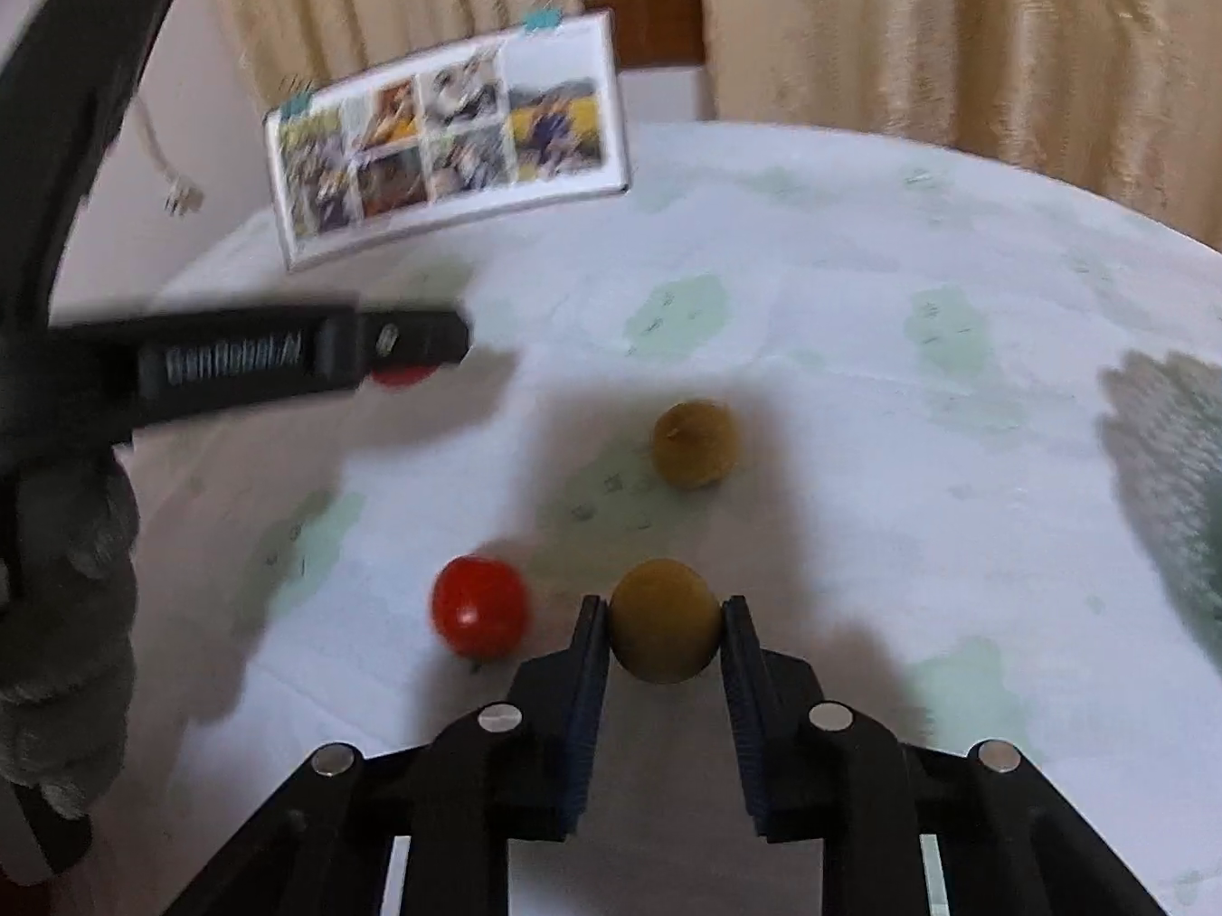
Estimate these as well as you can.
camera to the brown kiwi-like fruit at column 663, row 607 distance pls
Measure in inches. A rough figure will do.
That's 4 in.
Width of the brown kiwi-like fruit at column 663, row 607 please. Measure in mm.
The brown kiwi-like fruit at column 663, row 607: about 23 mm.
